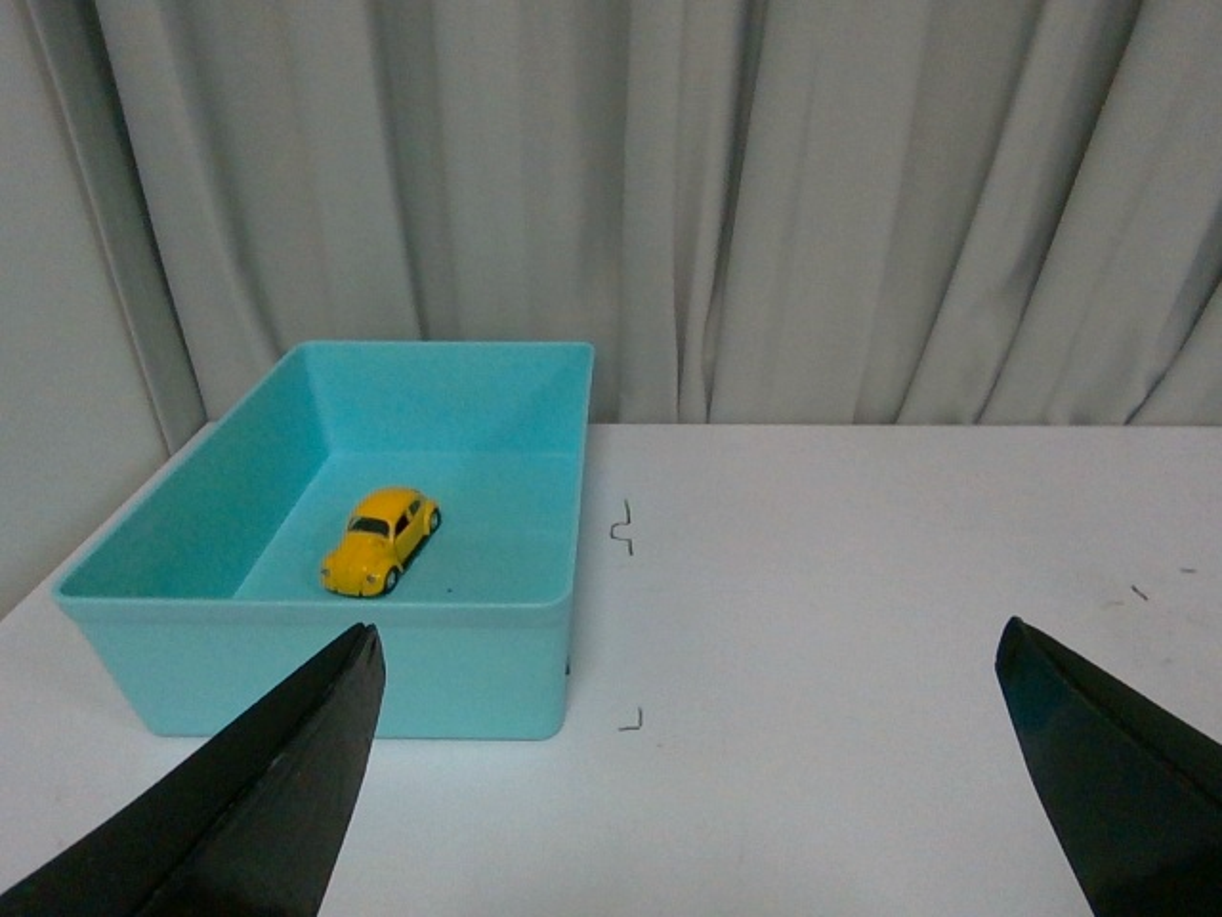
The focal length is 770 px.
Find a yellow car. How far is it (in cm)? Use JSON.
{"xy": [392, 524], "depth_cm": 48.1}
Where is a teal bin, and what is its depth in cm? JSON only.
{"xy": [193, 564], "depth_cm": 44.4}
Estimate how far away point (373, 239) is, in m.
0.56
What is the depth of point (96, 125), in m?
0.52
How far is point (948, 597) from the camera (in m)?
0.51
